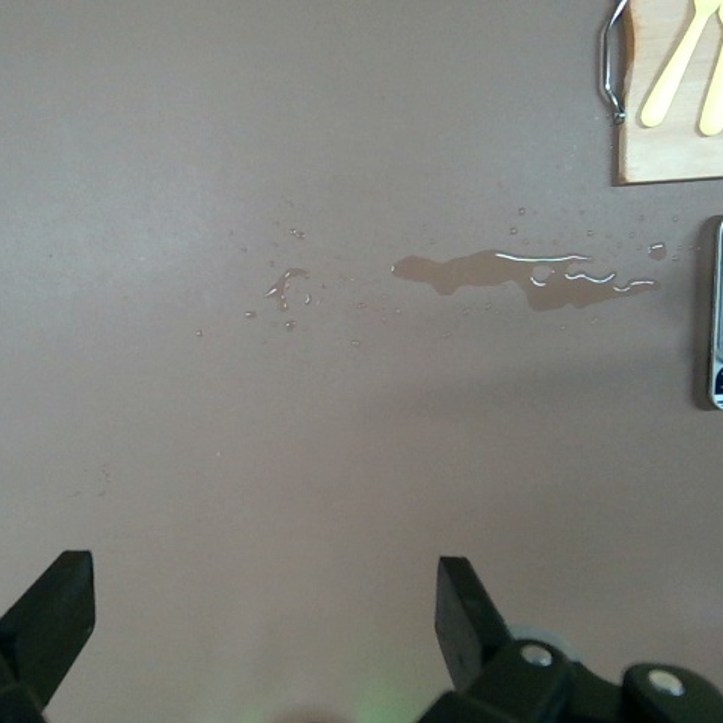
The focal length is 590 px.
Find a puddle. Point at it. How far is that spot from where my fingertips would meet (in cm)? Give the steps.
Where the fingertips would meet: at (266, 588), depth: about 16.4 cm
Puddle: at (547, 282), depth: about 60.4 cm
Ahead = object depth - fingertip depth = 60.4 - 16.4 = 44.0 cm
Right of the fingertips: about 26.4 cm
Down from the fingertips: about -15.1 cm
Distance = sqrt(ahead^2 + right^2 + down^2) = sqrt(44.0^2 + 26.4^2 + (-15.1)^2) = 53.5 cm
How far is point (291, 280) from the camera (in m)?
0.607
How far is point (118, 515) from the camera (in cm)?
65.9
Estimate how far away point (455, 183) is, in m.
0.586
